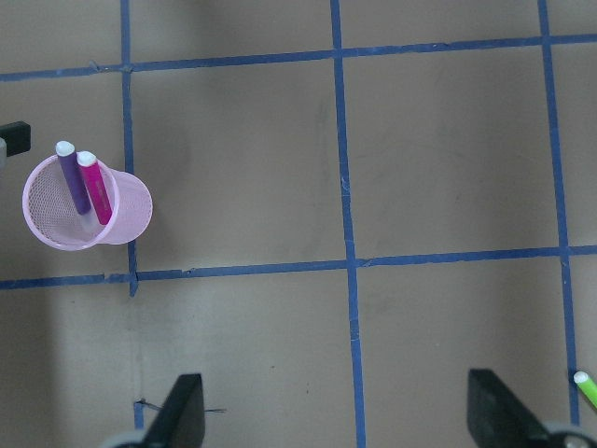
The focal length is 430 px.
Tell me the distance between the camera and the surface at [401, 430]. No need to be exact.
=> Roughly 48 centimetres.
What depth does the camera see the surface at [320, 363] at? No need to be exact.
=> Roughly 48 centimetres.
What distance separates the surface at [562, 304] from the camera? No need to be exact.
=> Roughly 48 centimetres.
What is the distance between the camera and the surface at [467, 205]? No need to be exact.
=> Roughly 48 centimetres.
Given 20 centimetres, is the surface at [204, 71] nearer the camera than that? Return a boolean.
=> False
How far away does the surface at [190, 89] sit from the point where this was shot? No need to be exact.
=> Roughly 49 centimetres.
